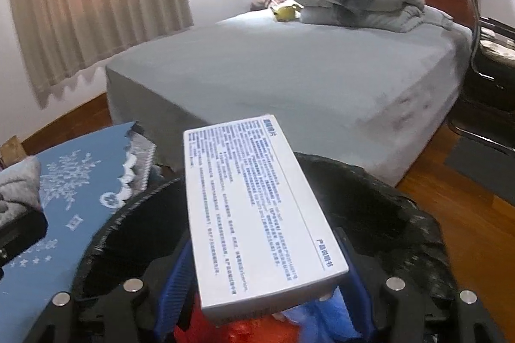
> Is the measured width of the white printed box @ (x=255, y=215) above 10 cm? Write 1 for yes and 0 for no.
0
> Which lateral direction should the black-lined trash bin @ (x=405, y=199) be displaced in so that it is horizontally centred in the frame, the camera remaining stationary?
left
> To reach the black-lined trash bin @ (x=405, y=199), does the white printed box @ (x=255, y=215) need to go left or right, judging by the image?
right
> The white printed box @ (x=255, y=215) doesn't move, so does the black-lined trash bin @ (x=405, y=199) have to travel farther from the camera or closer to the camera to get to it?
closer
